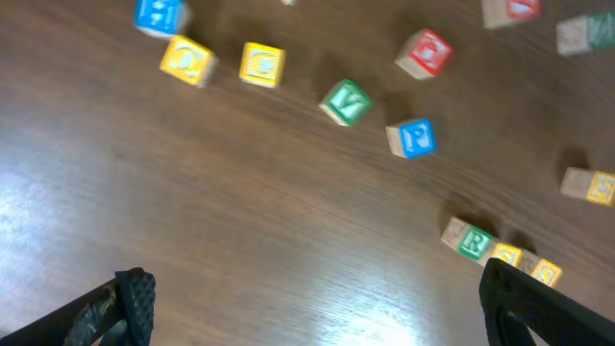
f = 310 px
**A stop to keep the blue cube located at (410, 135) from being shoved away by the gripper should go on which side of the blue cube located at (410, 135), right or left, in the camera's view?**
right

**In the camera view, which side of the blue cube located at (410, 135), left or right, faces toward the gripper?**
left

